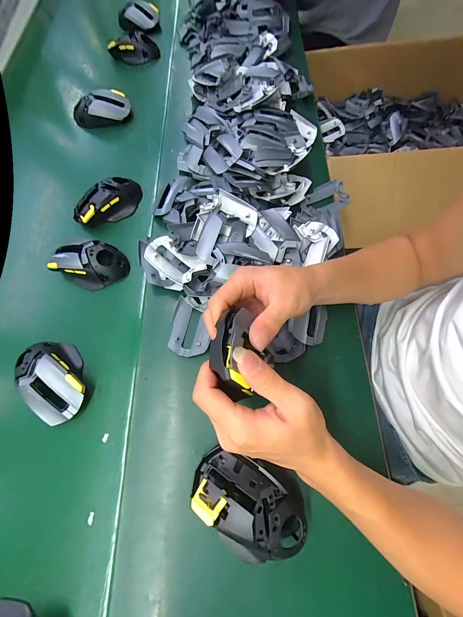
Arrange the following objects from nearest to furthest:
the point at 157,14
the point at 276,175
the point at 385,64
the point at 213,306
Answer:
the point at 213,306 → the point at 276,175 → the point at 157,14 → the point at 385,64

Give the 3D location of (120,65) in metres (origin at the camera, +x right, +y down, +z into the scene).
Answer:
(-0.256, -0.562, 0.605)

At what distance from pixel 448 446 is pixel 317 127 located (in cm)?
53.5

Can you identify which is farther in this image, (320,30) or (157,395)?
(320,30)

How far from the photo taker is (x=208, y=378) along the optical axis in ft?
0.662

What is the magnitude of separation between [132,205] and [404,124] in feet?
2.400

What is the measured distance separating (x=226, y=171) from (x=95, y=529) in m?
0.493

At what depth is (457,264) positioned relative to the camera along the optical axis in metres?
0.320

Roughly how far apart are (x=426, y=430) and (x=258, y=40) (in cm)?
77.2

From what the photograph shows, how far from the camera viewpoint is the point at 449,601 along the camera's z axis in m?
0.220

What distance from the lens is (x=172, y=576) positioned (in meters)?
0.265

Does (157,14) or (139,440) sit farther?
(157,14)

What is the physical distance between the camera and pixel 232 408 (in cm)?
19.4

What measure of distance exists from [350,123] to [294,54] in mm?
212

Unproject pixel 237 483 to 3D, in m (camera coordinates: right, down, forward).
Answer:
(0.006, 0.165, 0.247)

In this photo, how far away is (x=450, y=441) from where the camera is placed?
1.099 ft

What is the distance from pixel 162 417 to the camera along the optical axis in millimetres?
317

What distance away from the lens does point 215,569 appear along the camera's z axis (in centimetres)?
26.4

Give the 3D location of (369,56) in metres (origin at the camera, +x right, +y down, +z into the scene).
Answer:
(0.345, -0.628, 0.651)

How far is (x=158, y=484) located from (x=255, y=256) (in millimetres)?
298

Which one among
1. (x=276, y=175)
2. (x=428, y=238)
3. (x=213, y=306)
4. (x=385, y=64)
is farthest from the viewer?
(x=385, y=64)

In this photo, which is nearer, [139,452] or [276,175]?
[139,452]

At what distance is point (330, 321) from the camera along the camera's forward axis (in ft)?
1.177
